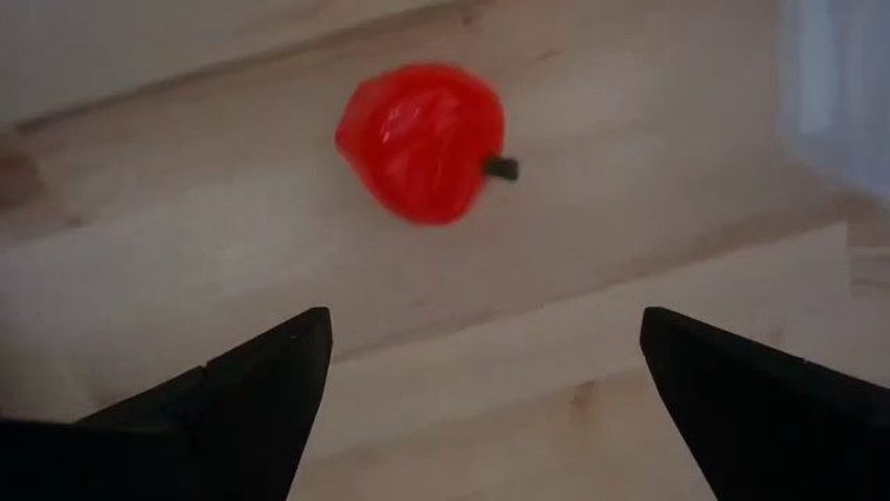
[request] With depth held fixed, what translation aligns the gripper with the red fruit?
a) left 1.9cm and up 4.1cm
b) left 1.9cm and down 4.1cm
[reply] a)
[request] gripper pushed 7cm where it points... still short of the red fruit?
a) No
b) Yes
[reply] a)
